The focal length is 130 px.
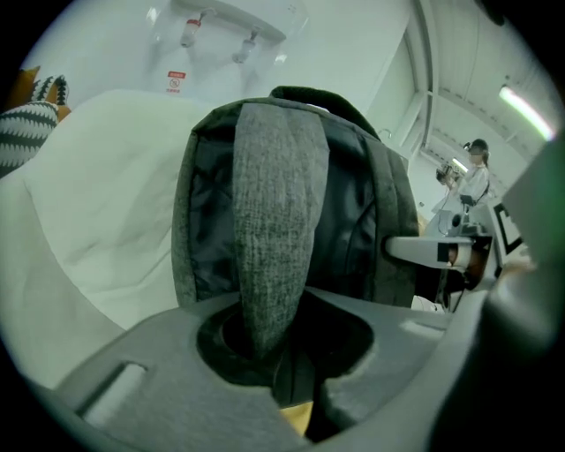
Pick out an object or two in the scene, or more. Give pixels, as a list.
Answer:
- grey shoulder strap (274, 246)
- person (473, 177)

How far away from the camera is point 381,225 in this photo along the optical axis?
15.0cm

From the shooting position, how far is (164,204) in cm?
13.1

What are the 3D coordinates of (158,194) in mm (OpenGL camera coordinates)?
(-146, 34, -123)

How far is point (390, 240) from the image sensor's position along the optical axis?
13.7 centimetres

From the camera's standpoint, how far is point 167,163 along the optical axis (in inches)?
4.78

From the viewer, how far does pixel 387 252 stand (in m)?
0.142

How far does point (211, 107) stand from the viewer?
147 mm

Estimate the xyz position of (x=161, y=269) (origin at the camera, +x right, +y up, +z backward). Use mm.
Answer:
(-161, -62, -137)

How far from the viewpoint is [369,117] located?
966 millimetres

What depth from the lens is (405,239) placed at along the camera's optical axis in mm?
121
